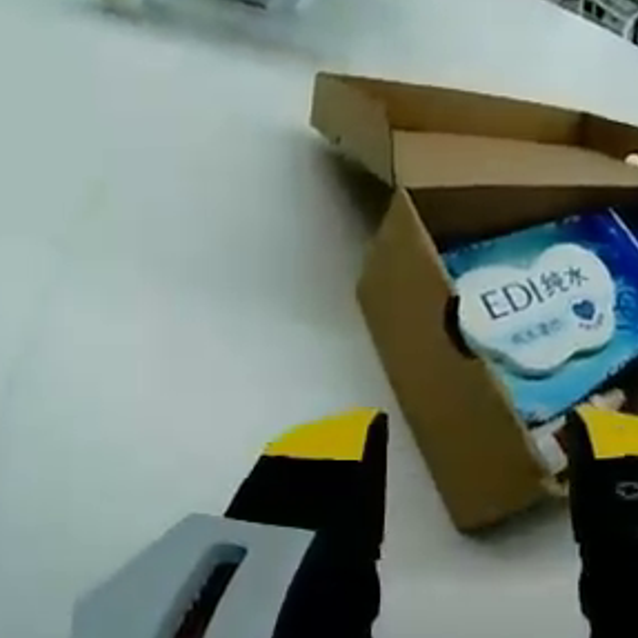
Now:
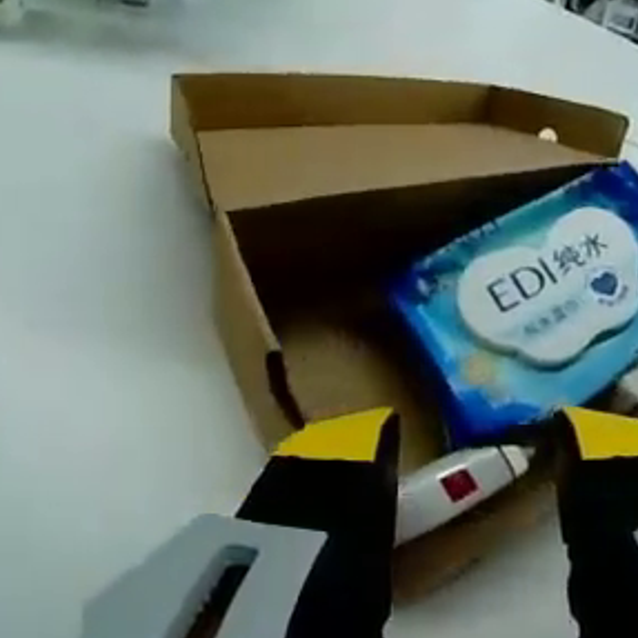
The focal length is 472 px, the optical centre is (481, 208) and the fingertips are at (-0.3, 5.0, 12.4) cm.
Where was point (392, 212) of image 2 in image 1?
[524, 207]
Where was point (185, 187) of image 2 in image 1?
[333, 171]
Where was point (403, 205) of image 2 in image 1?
[533, 202]
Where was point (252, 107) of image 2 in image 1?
[402, 110]
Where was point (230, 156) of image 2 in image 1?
[405, 144]
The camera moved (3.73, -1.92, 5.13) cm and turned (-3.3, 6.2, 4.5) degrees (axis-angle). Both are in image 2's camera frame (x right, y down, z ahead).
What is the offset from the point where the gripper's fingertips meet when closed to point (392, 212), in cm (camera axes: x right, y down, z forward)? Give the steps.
Same point in image 1: (524, 207)
Lens distortion: small
Corrected for the turn = (524, 207) rotated by (3.3, -6.2, -4.5) degrees = (472, 178)
Disparity in x = 472 - 392 = 80 px
Pixels from centre = 472 - 481 = -9 px
Depth = (focal length * move right - pixels from centre * move ahead) / disparity = (472 * 3.73 - (-9) * 5.13) / 80 = (1760.56 - (-46.17)) / 80 = 1806.73 / 80 = 22.6 cm
Right of the camera = (x - centre x) * depth / focal length = (392 - 481) * 22.6 / 472 = -4.3 cm
Down from the camera = (y - centre y) * depth / focal length = (212 - 208) * 22.6 / 472 = 0.2 cm
Offset = (right, down, depth) - fingertips = (-4.3, 0.2, 22.6) - (-0.3, 5.0, 12.4) = (-4.0, -4.8, 10.2) cm
Between the fingers? no
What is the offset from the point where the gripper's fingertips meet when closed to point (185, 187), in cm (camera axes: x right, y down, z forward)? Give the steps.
Same point in image 1: (333, 171)
Lens distortion: too large to triangulate
Depth ~ 26.3 cm
Right of the camera ~ -19.3 cm
Down from the camera ~ -1.4 cm
Offset = (right, down, depth) - fingertips = (-19.3, -1.4, 26.3) - (-0.3, 5.0, 12.4) = (-19.0, -6.4, 13.9) cm
Between the fingers? no
